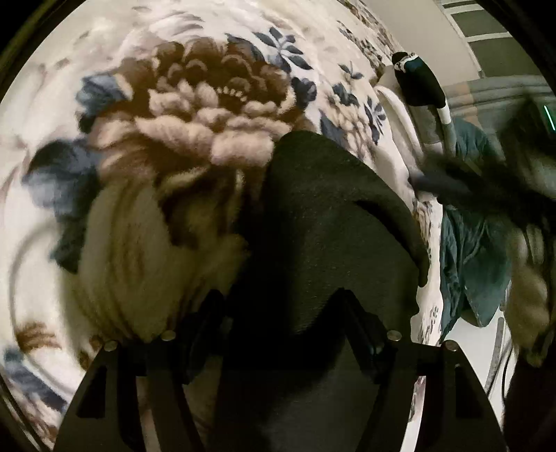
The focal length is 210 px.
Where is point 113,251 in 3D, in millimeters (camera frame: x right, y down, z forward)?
(-79, 8, 77)

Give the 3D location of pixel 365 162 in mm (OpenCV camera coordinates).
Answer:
(94, -83, 219)

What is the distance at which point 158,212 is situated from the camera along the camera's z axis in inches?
3.58

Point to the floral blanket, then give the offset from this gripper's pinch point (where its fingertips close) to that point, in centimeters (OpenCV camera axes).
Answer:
(195, 104), offset (-5.0, -11.0, -3.2)

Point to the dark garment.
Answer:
[330,216]

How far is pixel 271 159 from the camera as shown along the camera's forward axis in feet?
0.435

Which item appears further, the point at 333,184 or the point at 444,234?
the point at 444,234

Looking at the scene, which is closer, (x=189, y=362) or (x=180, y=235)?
(x=189, y=362)

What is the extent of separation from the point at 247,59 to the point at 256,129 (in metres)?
0.067

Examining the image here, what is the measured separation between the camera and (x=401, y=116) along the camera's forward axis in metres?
0.264

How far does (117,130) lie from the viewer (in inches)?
2.87

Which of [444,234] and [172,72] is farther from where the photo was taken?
[444,234]

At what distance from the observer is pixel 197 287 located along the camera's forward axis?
0.105 metres

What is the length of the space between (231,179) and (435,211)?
557 mm

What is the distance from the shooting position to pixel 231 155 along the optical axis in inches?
4.57

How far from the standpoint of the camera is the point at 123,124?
0.074m

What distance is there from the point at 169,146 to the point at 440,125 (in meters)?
0.363

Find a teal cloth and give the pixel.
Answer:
(473, 243)

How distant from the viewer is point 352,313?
0.094 m

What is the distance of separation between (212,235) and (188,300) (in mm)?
37
